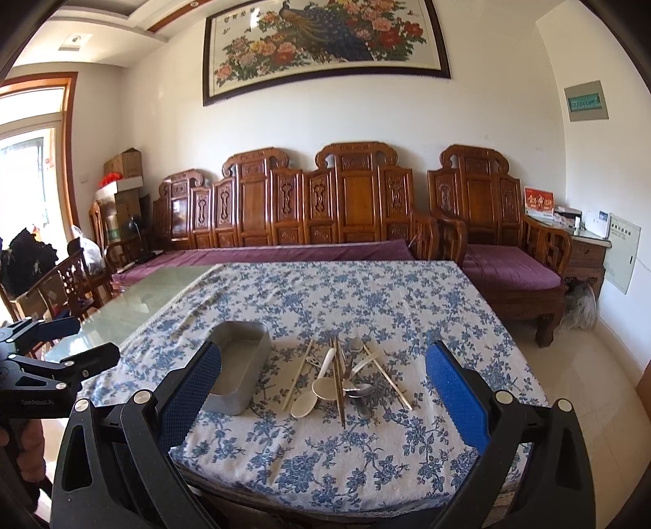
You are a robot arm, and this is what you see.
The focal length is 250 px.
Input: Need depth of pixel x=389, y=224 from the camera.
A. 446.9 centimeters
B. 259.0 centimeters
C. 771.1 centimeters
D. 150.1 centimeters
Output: D
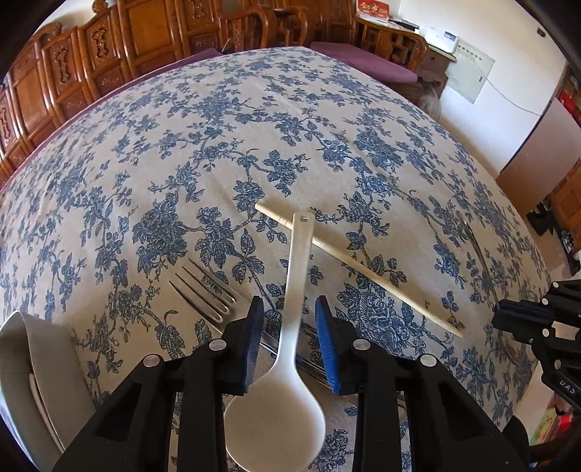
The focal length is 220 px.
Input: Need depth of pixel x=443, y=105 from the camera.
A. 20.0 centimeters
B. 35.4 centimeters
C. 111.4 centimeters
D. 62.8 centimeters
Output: C
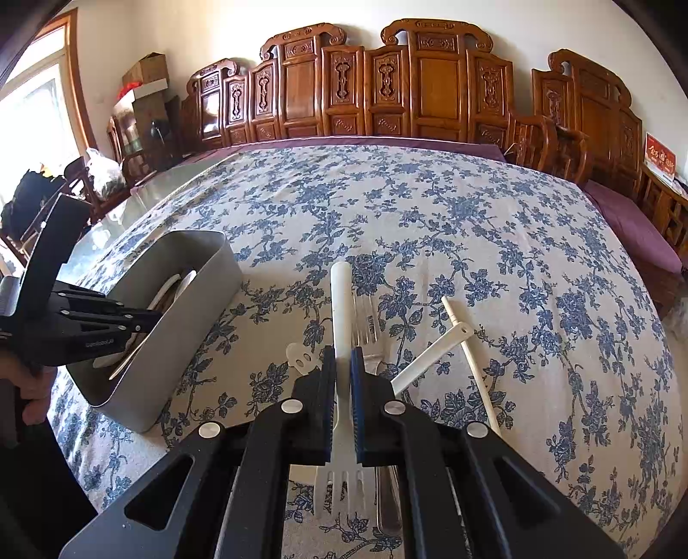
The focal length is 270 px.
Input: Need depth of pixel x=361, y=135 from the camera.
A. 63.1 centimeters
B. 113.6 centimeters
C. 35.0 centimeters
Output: B
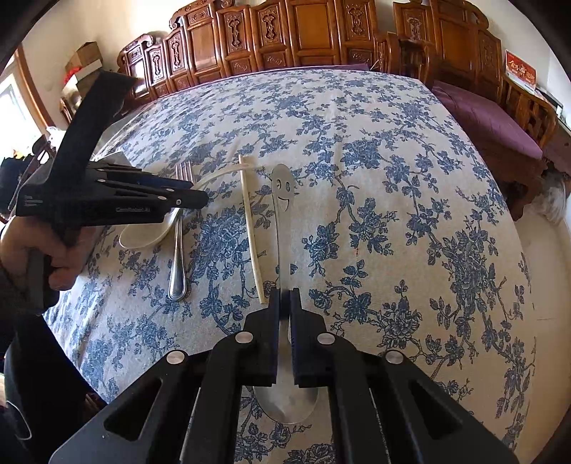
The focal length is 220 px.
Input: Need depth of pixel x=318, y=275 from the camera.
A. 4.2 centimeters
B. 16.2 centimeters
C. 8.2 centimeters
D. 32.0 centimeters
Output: B
